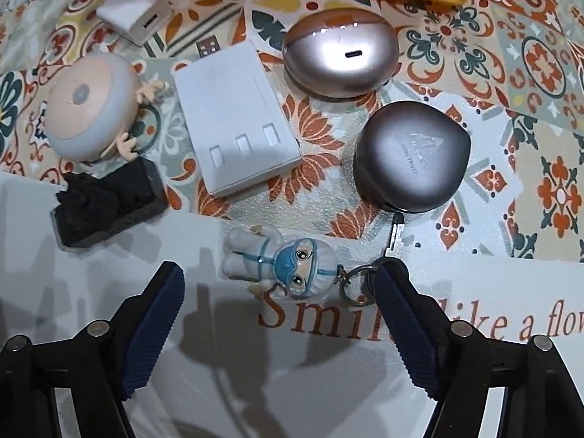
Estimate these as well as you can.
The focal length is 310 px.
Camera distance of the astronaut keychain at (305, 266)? About 12.6 cm
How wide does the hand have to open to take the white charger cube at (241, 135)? About 4.7 cm
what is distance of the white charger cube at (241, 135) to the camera About 14.8 cm
